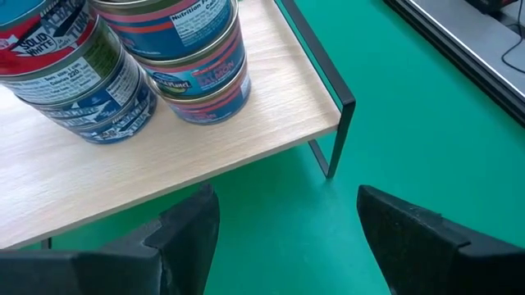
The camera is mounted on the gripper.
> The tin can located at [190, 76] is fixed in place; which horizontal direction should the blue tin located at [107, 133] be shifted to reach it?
right
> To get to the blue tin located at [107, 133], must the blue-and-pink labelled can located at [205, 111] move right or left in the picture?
left
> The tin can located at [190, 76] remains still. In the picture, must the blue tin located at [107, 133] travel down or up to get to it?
up
